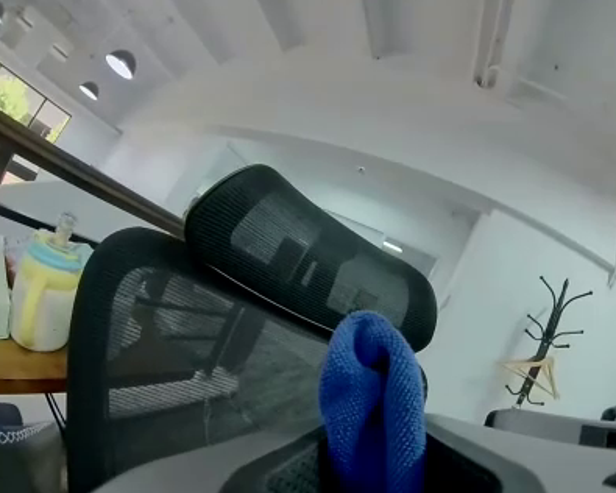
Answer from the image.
1. What is the depth value of the cloth at 375,437?
A: 0.06 metres
B: 0.03 metres
A
2. How far is the coat rack at 549,326 from where the picture was taken?
A: 0.76 metres
B: 1.67 metres
A
3. Taking depth into account, what's the distance between the cloth at 375,437 and the coat rack at 549,326?
A: 1.44 metres
B: 2.02 metres
A
4. What's the range from the camera to pixel 384,389?
A: 0.04 metres
B: 0.02 metres
C: 0.06 metres
C
